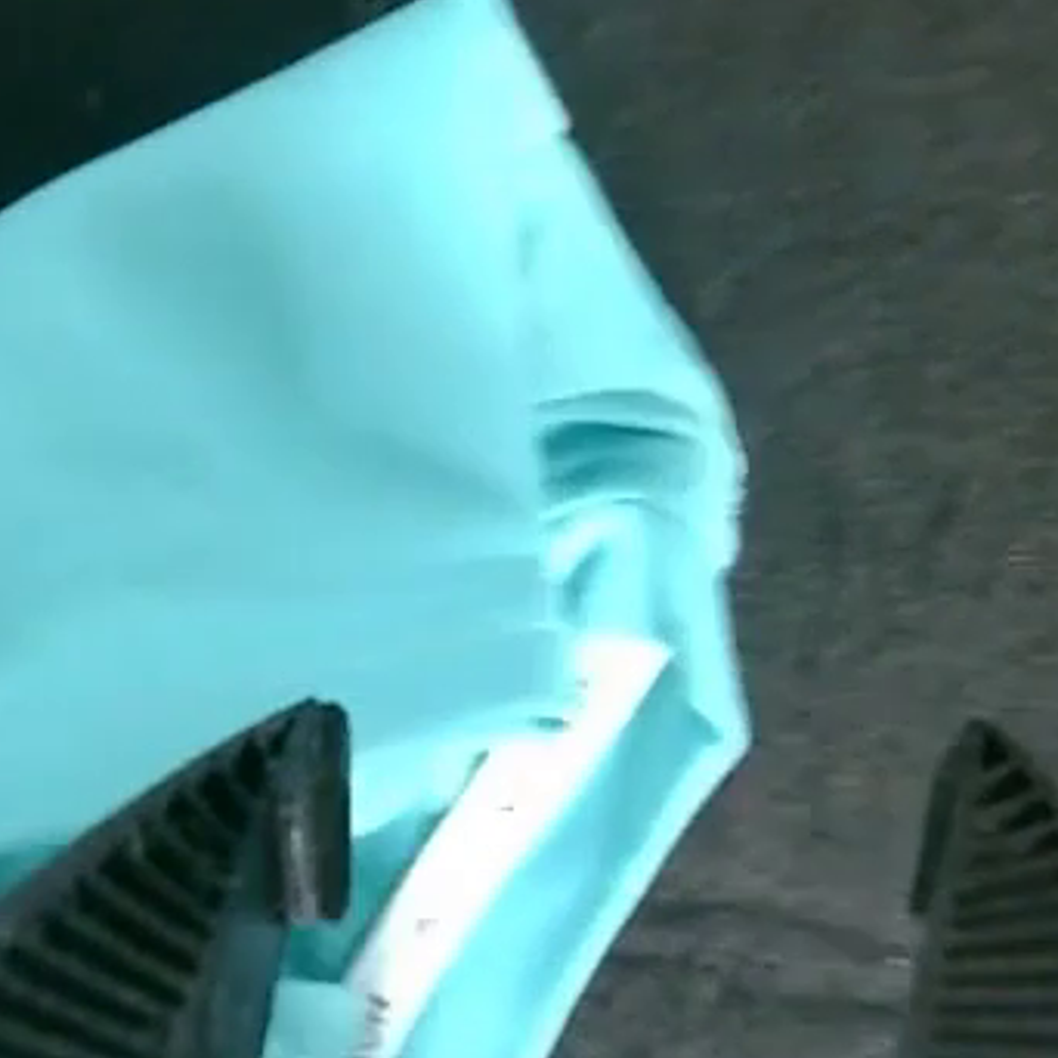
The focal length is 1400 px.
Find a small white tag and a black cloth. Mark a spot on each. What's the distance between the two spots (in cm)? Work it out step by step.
Small white tag: at (533, 771), depth ~ 16.7 cm
Black cloth: at (988, 97), depth ~ 17.3 cm
Offset in the image plane ~ 9.9 cm
Depth offset = 17.3 - 16.7 = 0.6 cm
Straight-line distance = sqrt(offset in the image plane**2 + depth offset**2) = sqrt(9.9**2 + 0.6**2) = 9.9 cm
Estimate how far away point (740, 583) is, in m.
0.178
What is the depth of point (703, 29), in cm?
17.3
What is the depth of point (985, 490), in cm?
17.6
